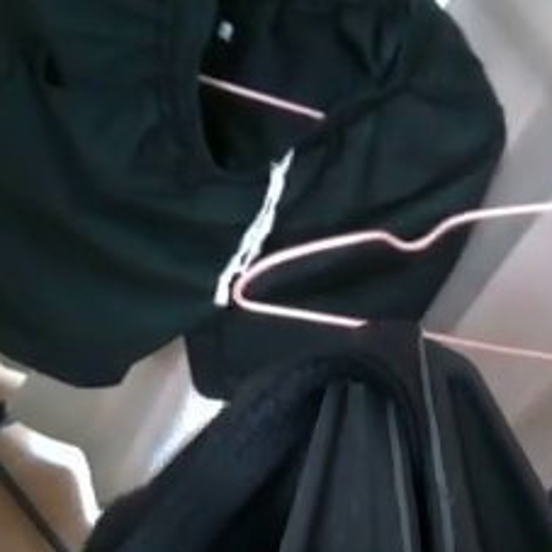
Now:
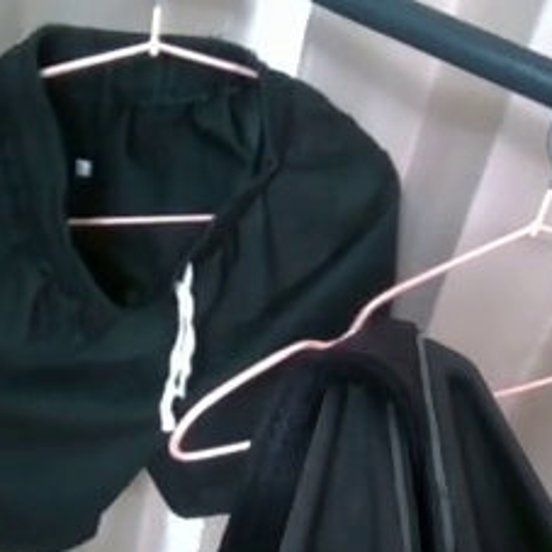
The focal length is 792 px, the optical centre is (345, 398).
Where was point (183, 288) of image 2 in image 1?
[279, 171]
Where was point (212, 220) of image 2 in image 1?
[323, 118]
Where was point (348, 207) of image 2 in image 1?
[452, 148]
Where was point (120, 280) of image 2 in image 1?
[224, 145]
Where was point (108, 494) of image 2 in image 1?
[145, 347]
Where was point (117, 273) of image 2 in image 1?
[224, 138]
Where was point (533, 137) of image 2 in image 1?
out of view
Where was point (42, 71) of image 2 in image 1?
out of view
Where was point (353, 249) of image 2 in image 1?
[444, 189]
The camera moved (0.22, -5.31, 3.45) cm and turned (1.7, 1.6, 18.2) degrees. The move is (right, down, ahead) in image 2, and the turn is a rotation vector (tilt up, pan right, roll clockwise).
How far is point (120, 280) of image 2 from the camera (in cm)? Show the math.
Same point in image 1: (224, 145)
Lens distortion: small
With the camera's turn undone = (224, 145) rotated by (-1.7, -1.6, -18.2) degrees = (133, 222)
Disparity in y = 222 − 280 = -58 px
Pixels from centre = 222 − 398 = -176 px
Depth = (focal length × move down − pixels from centre × move ahead) ÷ disparity = (792 × (-5.31) − (-176) × 3.45) ÷ (-58) = (-4205.52 − (-607.2)) ÷ (-58) = -3598.32 ÷ (-58) = 62.0 cm
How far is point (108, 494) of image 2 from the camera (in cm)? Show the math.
Same point in image 1: (145, 347)
Lens distortion: small
With the camera's turn undone = (145, 347) rotated by (-1.7, -1.6, -18.2) degrees = (119, 439)
Disparity in y = 439 − 494 = -55 px
Pixels from centre = 439 − 398 = 41 px
Depth = (focal length × move down − pixels from centre × move ahead) ÷ disparity = (792 × (-5.31) − 41 × 3.45) ÷ (-55) = (-4205.52 − 141.45) ÷ (-55) = -4346.97 ÷ (-55) = 79.0 cm
